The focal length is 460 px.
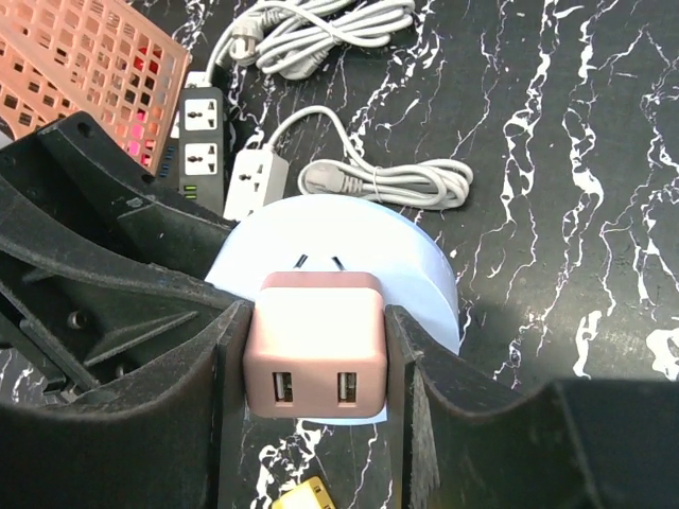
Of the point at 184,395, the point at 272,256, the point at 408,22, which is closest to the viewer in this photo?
the point at 184,395

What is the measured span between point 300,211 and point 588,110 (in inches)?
12.75

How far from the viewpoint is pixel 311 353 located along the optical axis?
4.81 inches

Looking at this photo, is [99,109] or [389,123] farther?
[99,109]

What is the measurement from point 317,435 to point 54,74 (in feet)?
1.46

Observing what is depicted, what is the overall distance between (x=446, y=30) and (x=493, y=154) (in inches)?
5.58

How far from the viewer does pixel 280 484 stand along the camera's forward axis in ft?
1.45

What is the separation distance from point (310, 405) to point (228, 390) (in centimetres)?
2.7

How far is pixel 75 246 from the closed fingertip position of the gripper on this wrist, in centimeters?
9.1

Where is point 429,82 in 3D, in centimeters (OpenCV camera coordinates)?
(8.8, -16.8, 45.0)

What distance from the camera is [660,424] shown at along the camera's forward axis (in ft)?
0.11

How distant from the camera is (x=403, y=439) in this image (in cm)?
10.7

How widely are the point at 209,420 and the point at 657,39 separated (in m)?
0.45

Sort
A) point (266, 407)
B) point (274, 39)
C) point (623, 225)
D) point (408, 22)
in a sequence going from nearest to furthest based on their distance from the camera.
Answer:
point (266, 407) < point (623, 225) < point (408, 22) < point (274, 39)

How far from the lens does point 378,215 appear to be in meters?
0.17

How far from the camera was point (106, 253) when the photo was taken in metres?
0.17

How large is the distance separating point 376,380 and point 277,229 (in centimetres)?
7.1

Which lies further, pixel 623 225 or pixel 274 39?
pixel 274 39

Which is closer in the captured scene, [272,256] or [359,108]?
[272,256]

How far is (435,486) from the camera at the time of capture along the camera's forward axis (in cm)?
7.5

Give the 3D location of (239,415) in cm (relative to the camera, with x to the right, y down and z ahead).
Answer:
(-2.7, 4.3, 12.2)

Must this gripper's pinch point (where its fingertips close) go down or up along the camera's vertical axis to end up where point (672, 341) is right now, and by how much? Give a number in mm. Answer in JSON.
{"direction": "down", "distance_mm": 44}

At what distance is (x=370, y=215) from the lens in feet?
0.56

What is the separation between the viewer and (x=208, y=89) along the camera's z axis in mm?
505

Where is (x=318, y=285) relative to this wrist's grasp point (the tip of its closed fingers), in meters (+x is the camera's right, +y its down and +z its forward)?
(0.000, -0.009, -0.006)

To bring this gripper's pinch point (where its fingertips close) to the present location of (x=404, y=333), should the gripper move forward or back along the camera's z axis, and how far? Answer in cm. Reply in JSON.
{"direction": "back", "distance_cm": 3.4}

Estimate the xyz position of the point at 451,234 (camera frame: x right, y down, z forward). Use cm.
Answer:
(10.1, -1.7, 41.3)
